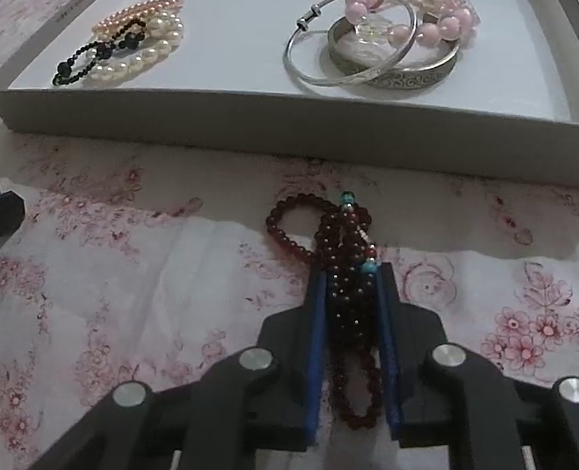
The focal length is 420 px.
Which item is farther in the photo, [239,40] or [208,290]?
[239,40]

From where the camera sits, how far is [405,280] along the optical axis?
130 millimetres

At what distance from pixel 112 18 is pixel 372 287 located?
278 millimetres

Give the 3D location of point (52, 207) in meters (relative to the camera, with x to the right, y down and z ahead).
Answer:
(-0.113, -0.009, 0.173)

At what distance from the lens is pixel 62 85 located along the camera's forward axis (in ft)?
0.718

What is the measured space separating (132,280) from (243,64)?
0.412ft

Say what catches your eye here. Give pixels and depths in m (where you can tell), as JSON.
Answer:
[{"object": "grey tray", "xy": [285, 121], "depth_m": 0.144}, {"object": "dark-red bead strand", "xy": [349, 279]}]

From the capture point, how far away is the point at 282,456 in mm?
108

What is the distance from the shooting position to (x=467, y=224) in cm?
13.6

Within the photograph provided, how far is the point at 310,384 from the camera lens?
0.250ft

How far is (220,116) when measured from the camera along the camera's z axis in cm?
15.1

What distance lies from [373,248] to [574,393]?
0.259ft

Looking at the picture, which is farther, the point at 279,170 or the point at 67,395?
the point at 279,170

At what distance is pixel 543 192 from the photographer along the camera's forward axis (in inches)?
5.37

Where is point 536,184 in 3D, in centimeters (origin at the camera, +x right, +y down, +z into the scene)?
(9.5, -1.8, 13.9)

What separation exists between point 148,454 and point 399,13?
22.5 cm

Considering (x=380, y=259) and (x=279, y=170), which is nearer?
(x=380, y=259)

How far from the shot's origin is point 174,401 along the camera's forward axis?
0.247 feet
